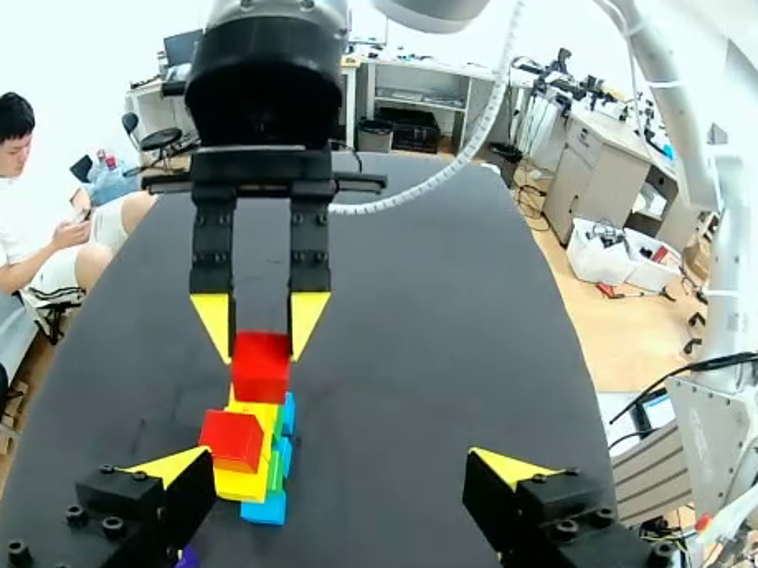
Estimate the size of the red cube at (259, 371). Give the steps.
Actual size ~ 3.9 cm
Edges: (259, 401), (261, 332)
Size in the image = sqrt((261 - 259)**2 + (401 - 332)**2) = 69 px
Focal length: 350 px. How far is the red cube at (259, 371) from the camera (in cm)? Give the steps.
Distance from the camera = focal length * actual size / size in the image = 350 * 3.9 / 69 = 19.8 cm
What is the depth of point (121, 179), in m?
1.546
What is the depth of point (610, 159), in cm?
124.1
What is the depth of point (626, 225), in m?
1.578
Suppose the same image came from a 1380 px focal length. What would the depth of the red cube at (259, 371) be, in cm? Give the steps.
Distance from the camera = focal length * actual size / size in the image = 1380 * 3.9 / 69 = 78.0 cm
